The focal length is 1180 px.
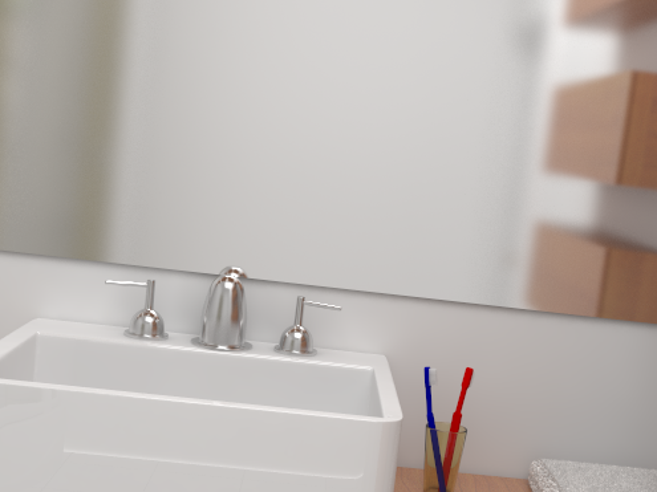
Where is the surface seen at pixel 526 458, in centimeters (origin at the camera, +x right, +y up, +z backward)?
(39, -41, -226)

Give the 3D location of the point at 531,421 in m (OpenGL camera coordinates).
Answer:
(0.39, -0.34, -2.25)

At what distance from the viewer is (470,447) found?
2255 millimetres

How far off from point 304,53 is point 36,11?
0.48 metres

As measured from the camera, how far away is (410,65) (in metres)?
2.18

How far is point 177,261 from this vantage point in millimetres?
2212

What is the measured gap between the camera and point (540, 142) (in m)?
2.19

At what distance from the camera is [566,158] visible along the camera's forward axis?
2195 millimetres

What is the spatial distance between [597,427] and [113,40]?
116cm

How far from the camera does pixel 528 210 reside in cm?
220

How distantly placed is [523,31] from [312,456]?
0.93 meters

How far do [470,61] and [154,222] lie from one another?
65cm

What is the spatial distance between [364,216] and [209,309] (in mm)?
337

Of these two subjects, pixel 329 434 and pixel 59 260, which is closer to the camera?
pixel 329 434

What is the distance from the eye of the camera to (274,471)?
66.9 inches

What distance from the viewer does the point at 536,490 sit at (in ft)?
7.03

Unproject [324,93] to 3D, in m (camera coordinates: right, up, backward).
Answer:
(-0.01, 0.28, -2.19)

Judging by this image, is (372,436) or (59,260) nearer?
(372,436)

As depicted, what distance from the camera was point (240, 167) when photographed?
2.20m

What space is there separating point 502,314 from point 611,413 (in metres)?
0.29

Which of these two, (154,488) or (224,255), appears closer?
(154,488)
